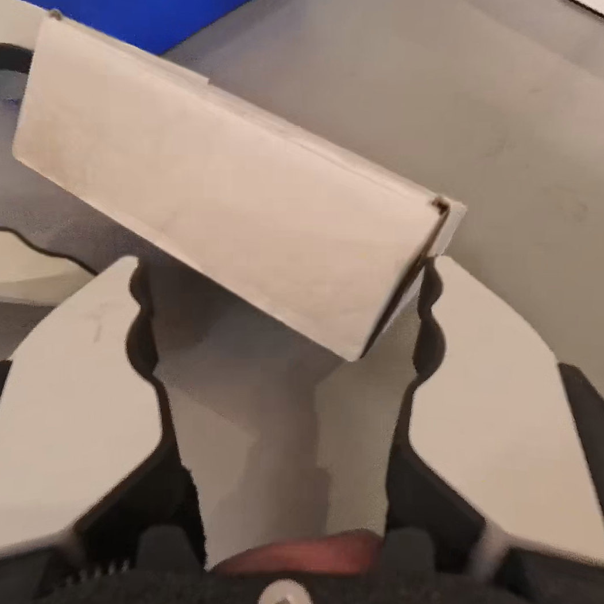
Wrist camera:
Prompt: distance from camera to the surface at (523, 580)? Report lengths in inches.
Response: 2.3 inches.

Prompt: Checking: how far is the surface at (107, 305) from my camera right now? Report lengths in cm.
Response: 10.1 centimetres.

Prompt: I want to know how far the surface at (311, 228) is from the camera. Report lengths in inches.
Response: 5.3 inches.

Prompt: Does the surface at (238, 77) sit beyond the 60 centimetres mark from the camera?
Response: No.

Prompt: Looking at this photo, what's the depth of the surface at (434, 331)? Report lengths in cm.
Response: 9.8 centimetres.

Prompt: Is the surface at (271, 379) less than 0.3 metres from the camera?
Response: Yes.

